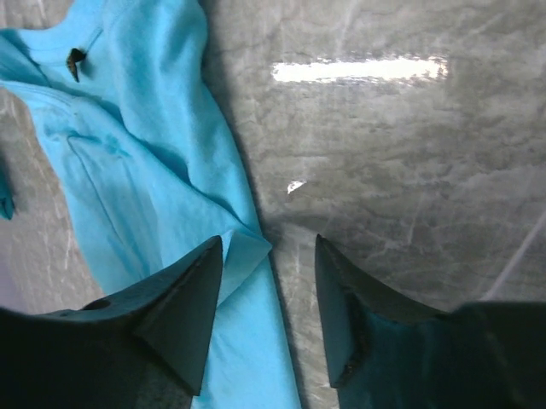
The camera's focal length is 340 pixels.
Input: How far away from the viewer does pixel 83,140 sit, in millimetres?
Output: 213 mm.
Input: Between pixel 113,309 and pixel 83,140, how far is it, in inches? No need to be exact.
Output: 7 in.
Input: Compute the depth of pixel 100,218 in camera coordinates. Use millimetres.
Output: 244 mm.
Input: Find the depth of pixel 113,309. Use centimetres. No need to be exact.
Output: 7 cm.
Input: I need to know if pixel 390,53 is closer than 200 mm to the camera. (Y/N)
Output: Y.
